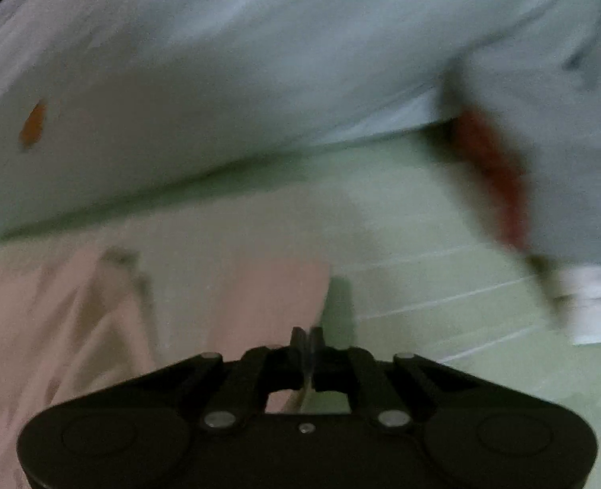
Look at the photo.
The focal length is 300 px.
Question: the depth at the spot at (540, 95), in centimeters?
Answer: I'd estimate 17.5cm.

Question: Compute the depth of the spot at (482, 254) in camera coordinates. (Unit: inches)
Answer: It's 9.3in away.

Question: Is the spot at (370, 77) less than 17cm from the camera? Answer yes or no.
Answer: No

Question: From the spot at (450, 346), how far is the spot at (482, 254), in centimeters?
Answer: Looks like 10.5cm.

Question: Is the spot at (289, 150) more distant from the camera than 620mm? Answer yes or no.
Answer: No

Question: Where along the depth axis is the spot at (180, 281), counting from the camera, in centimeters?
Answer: It's about 24.0cm away.

